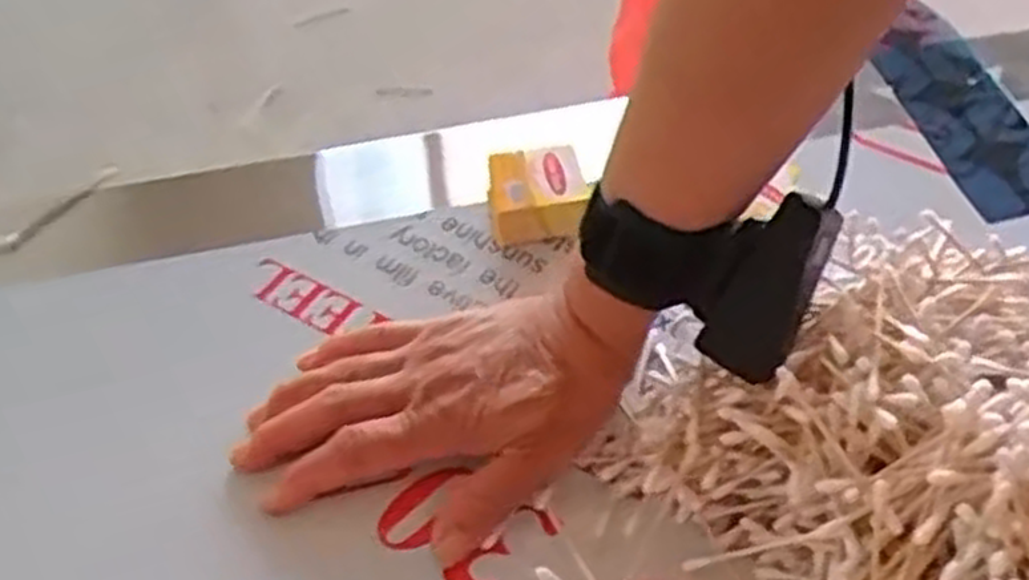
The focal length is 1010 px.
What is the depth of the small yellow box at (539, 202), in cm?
50.2
